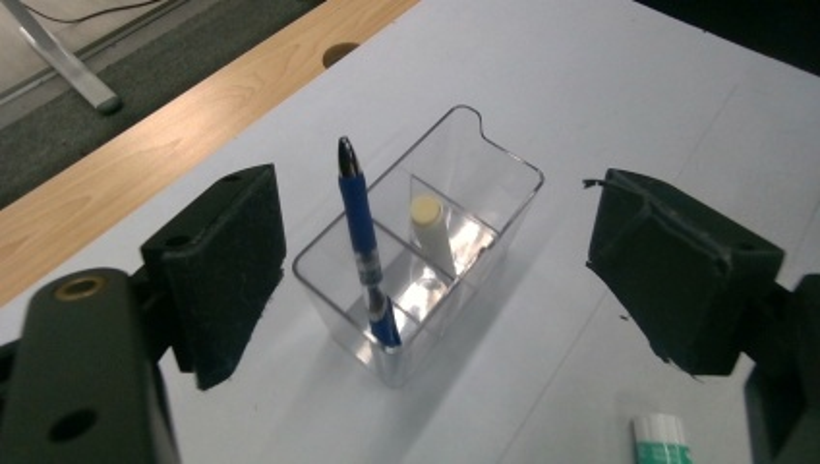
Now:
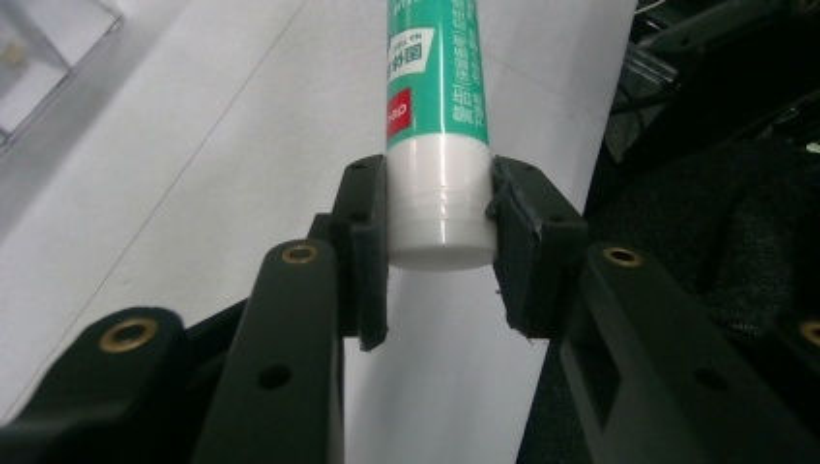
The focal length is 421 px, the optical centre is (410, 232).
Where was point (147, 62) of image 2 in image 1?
[524, 286]
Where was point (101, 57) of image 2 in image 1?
[494, 278]
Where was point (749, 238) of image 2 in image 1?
out of view
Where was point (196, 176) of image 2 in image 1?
[559, 391]
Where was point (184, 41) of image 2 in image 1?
[549, 271]
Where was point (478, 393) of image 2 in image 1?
out of view
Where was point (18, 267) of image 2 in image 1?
[440, 441]
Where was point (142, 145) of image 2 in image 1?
[520, 356]
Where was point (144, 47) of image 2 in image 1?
[521, 273]
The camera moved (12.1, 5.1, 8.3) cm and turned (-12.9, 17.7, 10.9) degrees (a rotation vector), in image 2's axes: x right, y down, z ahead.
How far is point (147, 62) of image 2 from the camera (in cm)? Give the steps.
Same point in image 1: (524, 286)
Lens distortion: small
With the camera's turn undone = (524, 286) rotated by (12.9, -17.7, -10.9) degrees = (390, 181)
Disparity in x = 390 - 147 = 243 px
Pixels from centre = 390 - 410 = -20 px
Depth = (focal length * move right - pixels from centre * move ahead) / disparity = (421 * 12.1 - (-20) * 8.3) / 243 = (5094.1 - (-166)) / 243 = 5260.1 / 243 = 21.6 cm
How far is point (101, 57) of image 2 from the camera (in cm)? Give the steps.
Same point in image 1: (494, 278)
Lens distortion: small
With the camera's turn undone = (494, 278) rotated by (12.9, -17.7, -10.9) degrees = (361, 178)
Disparity in x = 361 - 101 = 260 px
Pixels from centre = 361 - 410 = -49 px
Depth = (focal length * move right - pixels from centre * move ahead) / disparity = (421 * 12.1 - (-49) * 8.3) / 260 = (5094.1 - (-406.7)) / 260 = 5500.8 / 260 = 21.2 cm
